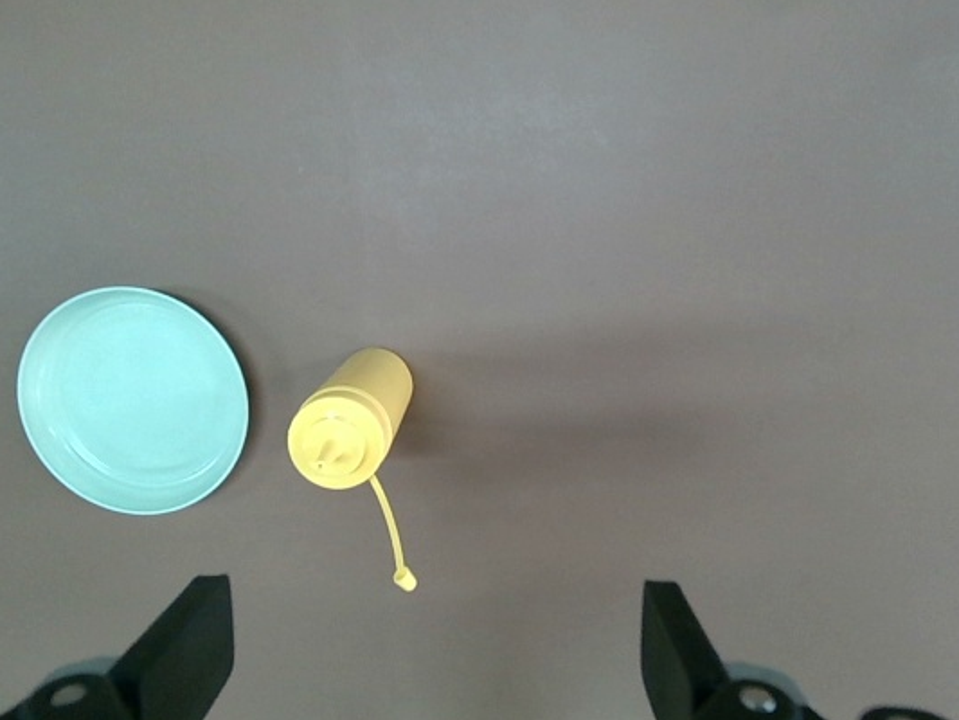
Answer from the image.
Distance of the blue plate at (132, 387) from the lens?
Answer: approximately 0.602 m
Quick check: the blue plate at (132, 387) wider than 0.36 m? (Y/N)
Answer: N
